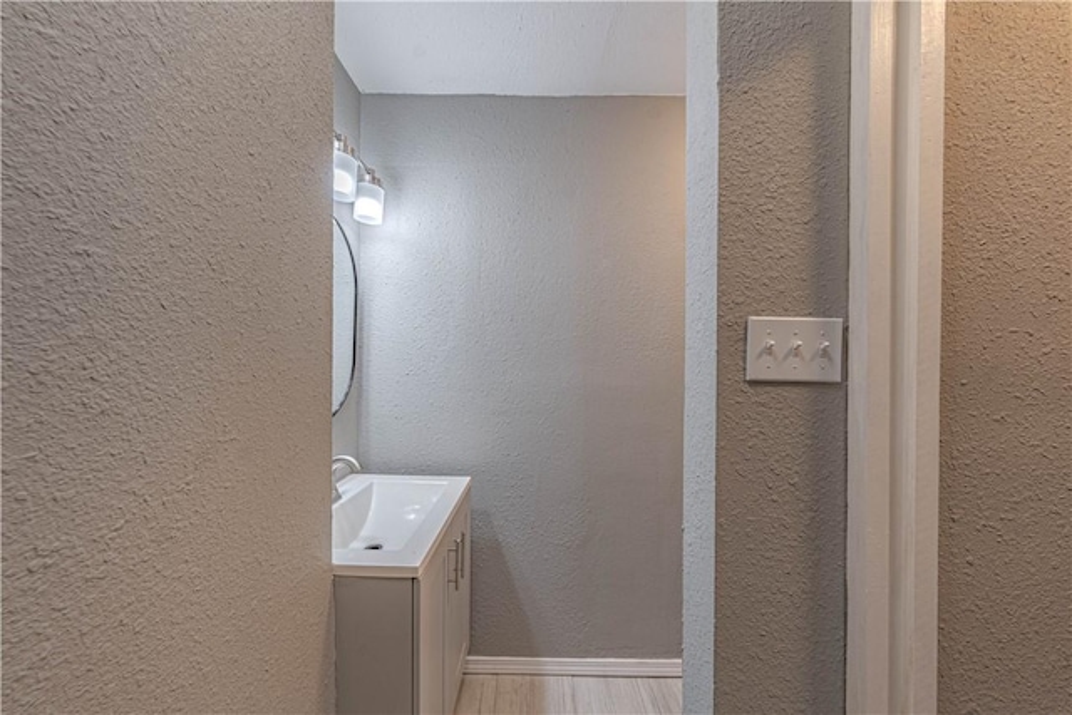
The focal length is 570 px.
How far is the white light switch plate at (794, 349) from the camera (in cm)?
97.6
